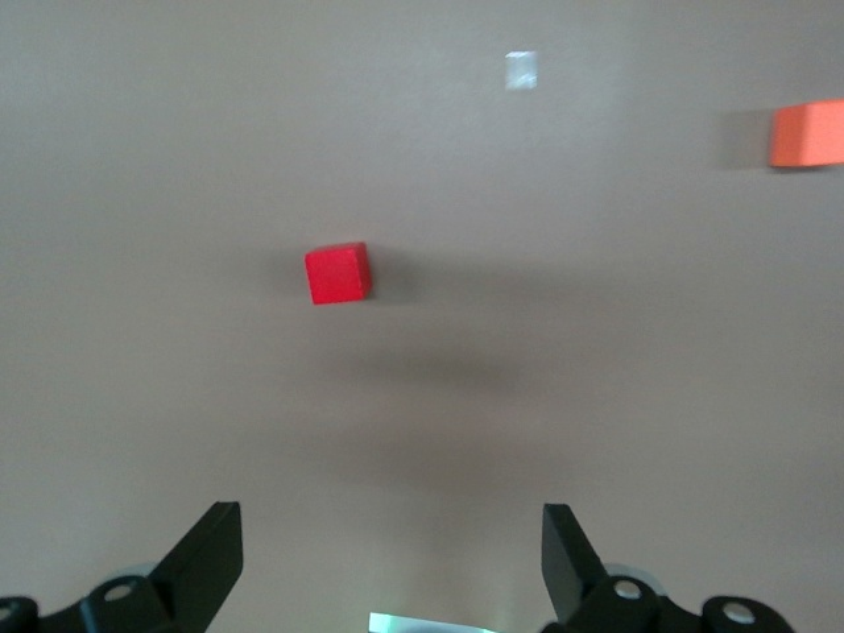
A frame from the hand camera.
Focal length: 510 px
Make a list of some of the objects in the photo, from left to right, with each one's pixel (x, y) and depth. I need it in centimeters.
1. red cube: [340, 272]; 47.3 cm
2. clear plastic square: [521, 66]; 45.4 cm
3. orange block: [811, 133]; 41.5 cm

